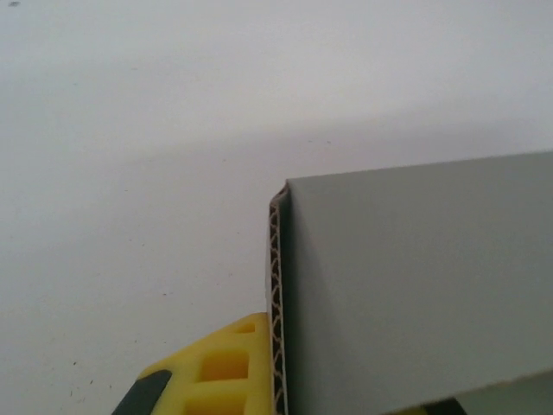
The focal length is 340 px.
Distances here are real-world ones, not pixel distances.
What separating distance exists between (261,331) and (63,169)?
13.3 cm

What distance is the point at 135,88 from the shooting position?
0.190m

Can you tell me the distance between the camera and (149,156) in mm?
171

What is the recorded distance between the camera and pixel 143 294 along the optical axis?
0.139m

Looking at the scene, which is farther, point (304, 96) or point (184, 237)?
point (304, 96)

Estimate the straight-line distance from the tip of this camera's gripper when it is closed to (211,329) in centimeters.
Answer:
5.5

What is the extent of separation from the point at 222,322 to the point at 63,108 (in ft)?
0.449

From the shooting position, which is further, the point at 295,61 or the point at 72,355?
the point at 295,61

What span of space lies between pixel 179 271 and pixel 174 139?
72 mm

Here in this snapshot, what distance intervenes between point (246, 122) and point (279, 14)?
0.111 m

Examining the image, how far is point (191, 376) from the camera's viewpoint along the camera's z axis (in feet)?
0.203

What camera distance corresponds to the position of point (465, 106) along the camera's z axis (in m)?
0.238

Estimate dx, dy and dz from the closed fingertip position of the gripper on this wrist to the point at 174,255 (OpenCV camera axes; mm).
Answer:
(-46, -13, 56)

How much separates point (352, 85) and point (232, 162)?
0.348 feet

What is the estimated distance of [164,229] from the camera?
6.07 inches

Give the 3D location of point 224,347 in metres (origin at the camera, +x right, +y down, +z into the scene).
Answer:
(-0.011, 0.030, 0.072)

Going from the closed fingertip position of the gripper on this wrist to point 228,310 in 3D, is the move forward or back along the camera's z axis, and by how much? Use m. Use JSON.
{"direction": "forward", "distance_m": 0.050}

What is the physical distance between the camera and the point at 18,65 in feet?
0.599

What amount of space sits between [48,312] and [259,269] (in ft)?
0.279

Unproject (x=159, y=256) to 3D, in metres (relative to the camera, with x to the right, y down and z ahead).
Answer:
(-0.050, 0.021, 0.148)

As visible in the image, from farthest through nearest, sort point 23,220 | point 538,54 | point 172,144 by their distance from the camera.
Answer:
1. point 538,54
2. point 172,144
3. point 23,220

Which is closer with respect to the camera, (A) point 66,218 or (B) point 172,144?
(A) point 66,218

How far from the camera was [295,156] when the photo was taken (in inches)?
7.40

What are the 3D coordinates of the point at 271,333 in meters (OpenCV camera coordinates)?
(0.000, 0.029, 0.078)

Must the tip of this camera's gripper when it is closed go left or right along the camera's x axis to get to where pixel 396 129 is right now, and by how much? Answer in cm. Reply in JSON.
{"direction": "right", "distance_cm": 7.6}

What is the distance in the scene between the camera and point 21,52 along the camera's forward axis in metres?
0.187

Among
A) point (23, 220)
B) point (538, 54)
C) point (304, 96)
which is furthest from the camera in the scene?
point (538, 54)
